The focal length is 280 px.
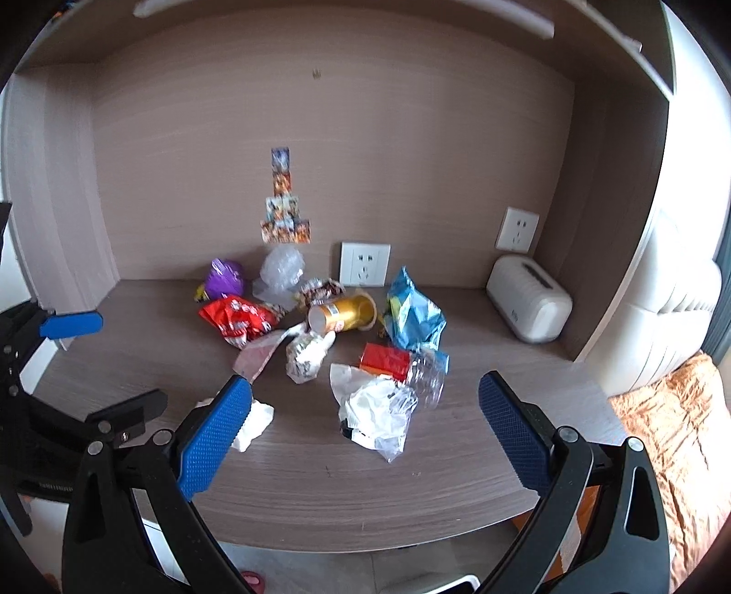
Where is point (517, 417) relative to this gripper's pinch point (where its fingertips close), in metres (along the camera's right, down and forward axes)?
(0.051, 0.003, -0.050)

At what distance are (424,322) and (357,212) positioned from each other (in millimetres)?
215

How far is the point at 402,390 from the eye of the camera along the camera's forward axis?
0.273 meters

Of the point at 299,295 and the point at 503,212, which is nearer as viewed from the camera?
the point at 299,295

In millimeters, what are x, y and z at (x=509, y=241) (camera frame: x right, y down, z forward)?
(286, -116, 495)

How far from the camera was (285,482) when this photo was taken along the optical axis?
8.92 inches

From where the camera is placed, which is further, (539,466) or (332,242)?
(332,242)

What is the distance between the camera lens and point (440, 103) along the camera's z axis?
13.57 inches

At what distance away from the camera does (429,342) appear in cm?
35.8

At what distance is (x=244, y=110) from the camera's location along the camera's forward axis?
12.74 inches

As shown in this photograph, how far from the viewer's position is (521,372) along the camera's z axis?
0.377 metres

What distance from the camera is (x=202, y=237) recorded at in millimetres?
437

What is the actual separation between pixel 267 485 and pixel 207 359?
0.196m

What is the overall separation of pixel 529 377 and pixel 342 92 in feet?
1.678

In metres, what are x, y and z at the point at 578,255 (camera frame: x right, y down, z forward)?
(0.387, -0.081, 0.396)

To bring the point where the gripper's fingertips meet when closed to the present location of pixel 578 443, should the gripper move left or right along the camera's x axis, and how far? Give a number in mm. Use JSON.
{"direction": "right", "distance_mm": 63}

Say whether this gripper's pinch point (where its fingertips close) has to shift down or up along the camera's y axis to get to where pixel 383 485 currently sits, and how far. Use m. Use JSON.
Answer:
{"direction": "down", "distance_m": 0.147}

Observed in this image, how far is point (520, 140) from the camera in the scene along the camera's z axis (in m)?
0.380

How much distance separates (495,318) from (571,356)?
0.565 ft

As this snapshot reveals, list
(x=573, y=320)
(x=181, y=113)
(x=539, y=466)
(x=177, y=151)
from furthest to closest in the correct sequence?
(x=573, y=320) > (x=177, y=151) > (x=181, y=113) > (x=539, y=466)

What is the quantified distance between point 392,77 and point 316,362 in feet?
1.358

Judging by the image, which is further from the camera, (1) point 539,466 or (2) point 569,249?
(2) point 569,249

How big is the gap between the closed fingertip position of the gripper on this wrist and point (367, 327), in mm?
282

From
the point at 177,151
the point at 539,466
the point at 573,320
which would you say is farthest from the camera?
the point at 573,320

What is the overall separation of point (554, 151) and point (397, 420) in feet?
1.759

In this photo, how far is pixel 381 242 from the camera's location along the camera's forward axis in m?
0.484

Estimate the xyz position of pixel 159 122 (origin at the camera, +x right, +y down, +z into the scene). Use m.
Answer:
(-0.338, -0.293, 0.298)
